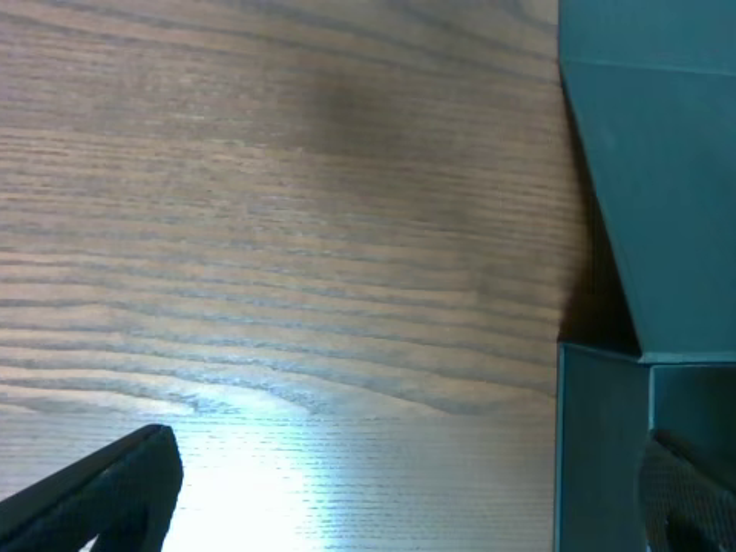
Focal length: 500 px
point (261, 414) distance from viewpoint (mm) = 269
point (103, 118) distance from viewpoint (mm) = 264
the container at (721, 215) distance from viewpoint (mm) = 239
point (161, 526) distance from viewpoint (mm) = 93
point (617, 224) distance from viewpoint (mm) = 232
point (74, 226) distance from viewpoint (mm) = 263
